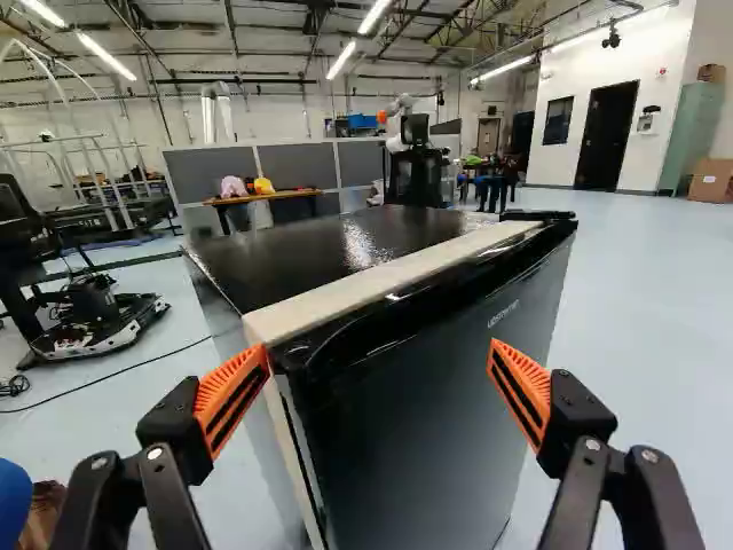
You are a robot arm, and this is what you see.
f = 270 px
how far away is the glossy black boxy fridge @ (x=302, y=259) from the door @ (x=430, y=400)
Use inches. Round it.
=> around 8 in
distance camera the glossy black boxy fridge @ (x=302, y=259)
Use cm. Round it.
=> around 30 cm
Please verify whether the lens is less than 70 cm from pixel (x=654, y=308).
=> no
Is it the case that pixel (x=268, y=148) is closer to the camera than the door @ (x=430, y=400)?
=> no
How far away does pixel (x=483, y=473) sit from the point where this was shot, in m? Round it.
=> around 0.41 m
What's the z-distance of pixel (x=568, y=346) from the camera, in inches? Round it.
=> around 53 in
